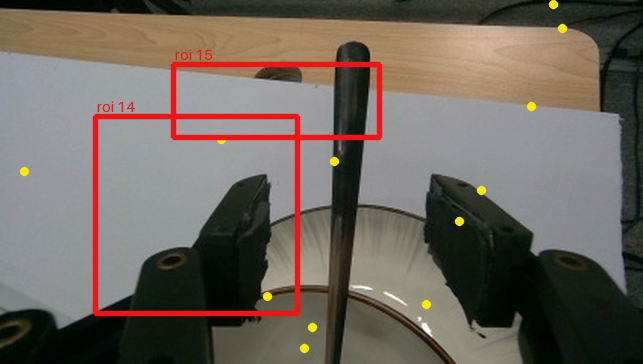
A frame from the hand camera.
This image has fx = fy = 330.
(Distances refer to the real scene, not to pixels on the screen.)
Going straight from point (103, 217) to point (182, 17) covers 10.1 inches.
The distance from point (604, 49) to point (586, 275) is 48.3 inches.
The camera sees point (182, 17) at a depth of 15.0 inches.
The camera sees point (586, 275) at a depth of 2.5 inches.
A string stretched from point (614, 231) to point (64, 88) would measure 18.2 inches.
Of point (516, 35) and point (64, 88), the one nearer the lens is point (516, 35).
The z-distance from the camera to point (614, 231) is 6.6 inches.
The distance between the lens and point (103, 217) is 9.8 inches.
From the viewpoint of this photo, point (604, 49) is 36.9 inches away.
